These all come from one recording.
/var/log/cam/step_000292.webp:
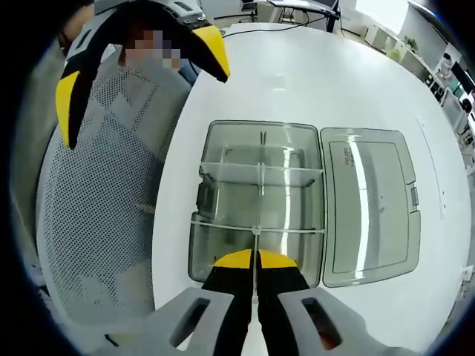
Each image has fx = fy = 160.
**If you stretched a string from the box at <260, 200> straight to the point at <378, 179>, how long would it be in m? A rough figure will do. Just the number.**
0.14

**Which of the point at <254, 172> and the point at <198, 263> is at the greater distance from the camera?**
point at <254, 172>

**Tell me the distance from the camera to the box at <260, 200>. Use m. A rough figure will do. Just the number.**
0.18

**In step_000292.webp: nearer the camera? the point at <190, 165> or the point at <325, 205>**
point at <325, 205>

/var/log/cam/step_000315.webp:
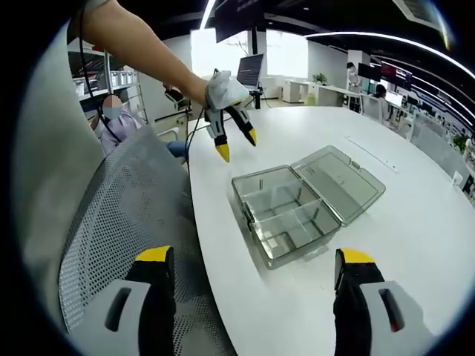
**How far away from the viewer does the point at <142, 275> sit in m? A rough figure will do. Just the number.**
0.06

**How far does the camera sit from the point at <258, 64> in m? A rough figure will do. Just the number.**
0.74

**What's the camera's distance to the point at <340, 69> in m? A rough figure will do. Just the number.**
3.93

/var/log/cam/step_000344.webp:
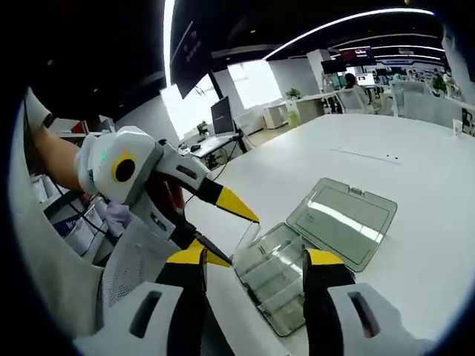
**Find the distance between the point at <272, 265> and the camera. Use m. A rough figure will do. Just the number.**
0.21

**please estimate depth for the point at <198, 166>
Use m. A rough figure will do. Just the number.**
0.15

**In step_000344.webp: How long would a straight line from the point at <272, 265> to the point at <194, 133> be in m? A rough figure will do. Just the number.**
2.96

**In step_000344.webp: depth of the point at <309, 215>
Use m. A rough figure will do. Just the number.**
0.26

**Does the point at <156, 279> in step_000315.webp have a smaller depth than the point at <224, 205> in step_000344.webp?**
Yes.

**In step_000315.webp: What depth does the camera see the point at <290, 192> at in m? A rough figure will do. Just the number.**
0.27

